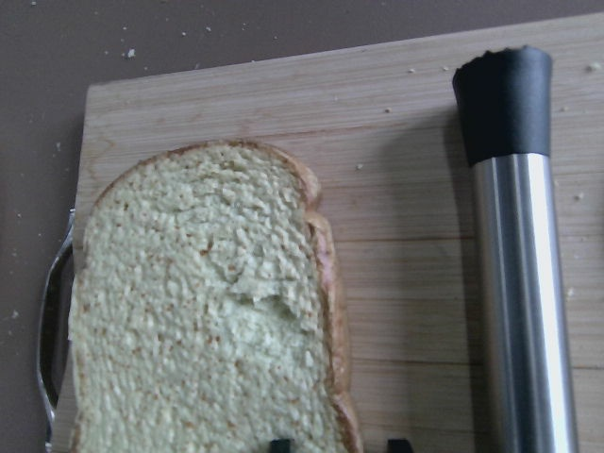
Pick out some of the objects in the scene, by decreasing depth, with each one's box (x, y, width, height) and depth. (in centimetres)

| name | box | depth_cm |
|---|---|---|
| wooden cutting board | [75, 14, 529, 439] | 18.1 |
| bread slice | [70, 142, 292, 311] | 16.4 |
| silver metal muddler | [453, 47, 126, 406] | 14.2 |

